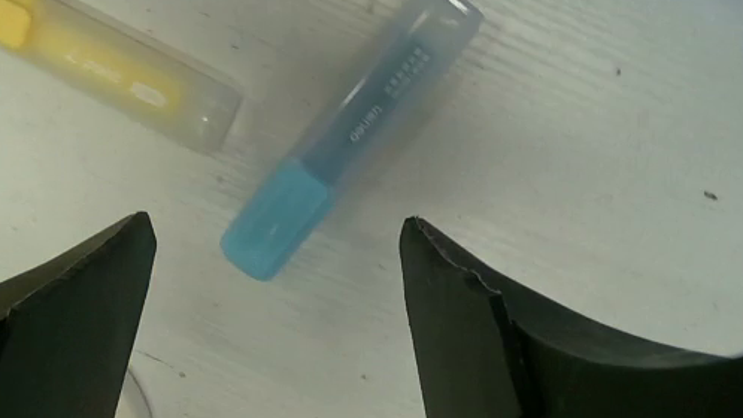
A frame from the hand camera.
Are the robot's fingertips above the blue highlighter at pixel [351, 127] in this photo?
No.
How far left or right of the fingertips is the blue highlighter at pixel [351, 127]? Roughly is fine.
Best guess: 1 inch right.
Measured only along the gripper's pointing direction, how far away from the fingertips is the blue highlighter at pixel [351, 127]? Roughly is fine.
I'd say 2 inches.
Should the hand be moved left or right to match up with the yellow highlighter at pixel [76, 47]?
Easy: left.
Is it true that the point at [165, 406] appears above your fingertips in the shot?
No.
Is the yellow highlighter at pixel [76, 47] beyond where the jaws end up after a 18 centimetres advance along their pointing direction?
no
